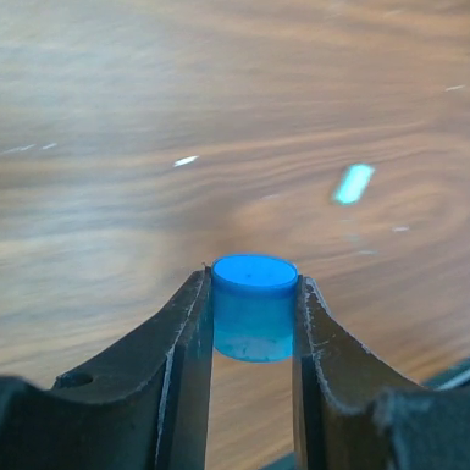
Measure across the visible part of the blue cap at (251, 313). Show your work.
Actual span ≈ 3.2 cm
Edge pixels: (248, 360), (257, 254)
Span in the image = √((257 - 248)² + (360 - 254)²) = 106 px
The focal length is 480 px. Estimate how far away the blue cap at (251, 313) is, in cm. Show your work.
Distance from the camera = focal length × actual span / span in the image = 480 × 3.2 / 106 = 14.5 cm
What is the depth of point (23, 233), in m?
0.226
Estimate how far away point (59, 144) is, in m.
0.230
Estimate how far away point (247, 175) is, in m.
0.302
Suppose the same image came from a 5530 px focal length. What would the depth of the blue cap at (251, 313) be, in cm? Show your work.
Distance from the camera = focal length × actual span / span in the image = 5530 × 3.2 / 106 = 166.9 cm
